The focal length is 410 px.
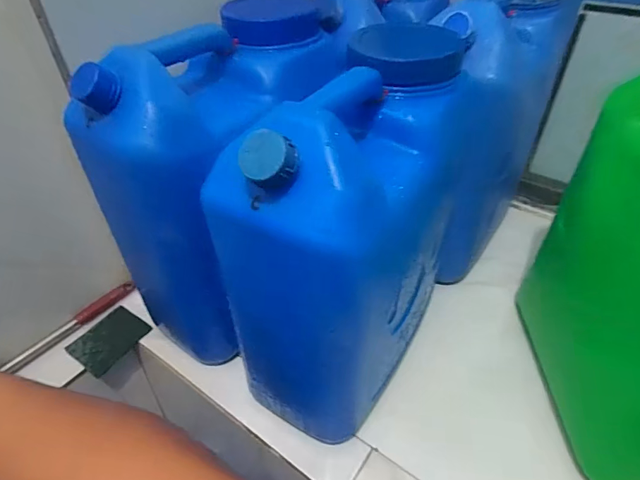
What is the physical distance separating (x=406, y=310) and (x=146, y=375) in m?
0.506

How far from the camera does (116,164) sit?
424 millimetres

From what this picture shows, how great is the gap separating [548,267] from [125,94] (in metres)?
0.539

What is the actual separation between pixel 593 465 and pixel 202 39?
0.650 metres

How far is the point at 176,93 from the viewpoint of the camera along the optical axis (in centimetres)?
38.7

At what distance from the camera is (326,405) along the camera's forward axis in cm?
49.1

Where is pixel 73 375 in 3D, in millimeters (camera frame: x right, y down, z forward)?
(-356, 196, 600)

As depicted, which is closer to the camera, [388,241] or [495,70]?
[388,241]

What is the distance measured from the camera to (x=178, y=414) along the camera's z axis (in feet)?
2.528

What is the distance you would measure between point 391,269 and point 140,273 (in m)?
0.343

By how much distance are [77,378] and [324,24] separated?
1.984 ft

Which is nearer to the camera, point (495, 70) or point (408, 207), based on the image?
point (408, 207)

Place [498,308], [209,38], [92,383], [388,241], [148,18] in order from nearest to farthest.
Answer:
1. [388,241]
2. [209,38]
3. [148,18]
4. [92,383]
5. [498,308]

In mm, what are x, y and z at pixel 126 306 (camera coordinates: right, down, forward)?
(-319, 110, 683)

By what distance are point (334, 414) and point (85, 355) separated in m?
0.392

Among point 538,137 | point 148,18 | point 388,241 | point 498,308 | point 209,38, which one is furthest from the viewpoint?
point 538,137

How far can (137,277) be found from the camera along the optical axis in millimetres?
570

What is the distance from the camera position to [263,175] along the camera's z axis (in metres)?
0.285

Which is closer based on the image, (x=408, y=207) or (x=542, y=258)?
(x=408, y=207)

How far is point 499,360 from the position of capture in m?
0.713

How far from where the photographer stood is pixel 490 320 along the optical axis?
721 millimetres

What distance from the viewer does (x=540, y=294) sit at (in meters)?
0.576

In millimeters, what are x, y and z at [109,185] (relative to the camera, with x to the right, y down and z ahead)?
(-229, -59, 451)
